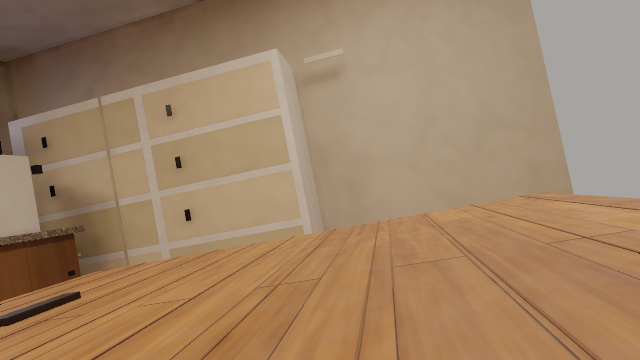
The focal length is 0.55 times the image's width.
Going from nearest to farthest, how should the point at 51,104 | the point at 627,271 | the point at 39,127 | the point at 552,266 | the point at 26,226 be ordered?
the point at 627,271 → the point at 552,266 → the point at 26,226 → the point at 39,127 → the point at 51,104

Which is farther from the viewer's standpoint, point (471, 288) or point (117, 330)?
point (117, 330)

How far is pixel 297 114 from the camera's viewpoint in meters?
3.91

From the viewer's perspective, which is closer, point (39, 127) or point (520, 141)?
point (520, 141)

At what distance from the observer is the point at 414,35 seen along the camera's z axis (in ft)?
12.91

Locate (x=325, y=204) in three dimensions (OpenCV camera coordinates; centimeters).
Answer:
(6.3, 28.0, 410.6)

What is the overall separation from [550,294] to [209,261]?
0.98 metres

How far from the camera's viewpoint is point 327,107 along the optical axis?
4.11 metres

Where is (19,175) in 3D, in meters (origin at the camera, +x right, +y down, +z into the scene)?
(-2.646, -0.040, 3.167)

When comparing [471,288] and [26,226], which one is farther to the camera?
[26,226]

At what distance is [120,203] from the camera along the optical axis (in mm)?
3844

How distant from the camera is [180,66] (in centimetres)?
443.5

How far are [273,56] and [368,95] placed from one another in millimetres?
1142

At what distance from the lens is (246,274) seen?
0.79 m

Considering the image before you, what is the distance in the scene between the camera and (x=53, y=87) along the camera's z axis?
15.625 feet

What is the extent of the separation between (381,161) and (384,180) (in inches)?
8.41

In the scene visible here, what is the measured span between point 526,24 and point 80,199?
16.737 ft

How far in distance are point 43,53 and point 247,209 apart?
3.76 meters

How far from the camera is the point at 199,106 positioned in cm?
367.9

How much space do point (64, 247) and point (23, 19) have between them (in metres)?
2.71

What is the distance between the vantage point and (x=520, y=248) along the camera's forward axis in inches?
21.88

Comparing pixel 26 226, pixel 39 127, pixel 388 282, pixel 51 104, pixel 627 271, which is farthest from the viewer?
pixel 51 104

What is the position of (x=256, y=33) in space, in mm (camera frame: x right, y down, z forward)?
(-752, -1735, 4260)
